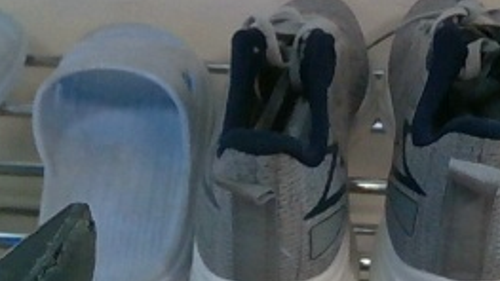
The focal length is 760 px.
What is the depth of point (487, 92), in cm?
34.5
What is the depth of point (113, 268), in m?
0.420
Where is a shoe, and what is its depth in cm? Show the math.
Location: (274, 266)
Edges: (209, 173), (345, 180)
Span in the image = √((345 − 209)² + (180 − 173)²) = 136 px
Actual span ≈ 6.7 cm
Distance = focal length × actual span / span in the image = 760 × 6.7 / 136 = 37.4 cm
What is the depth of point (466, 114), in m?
0.337
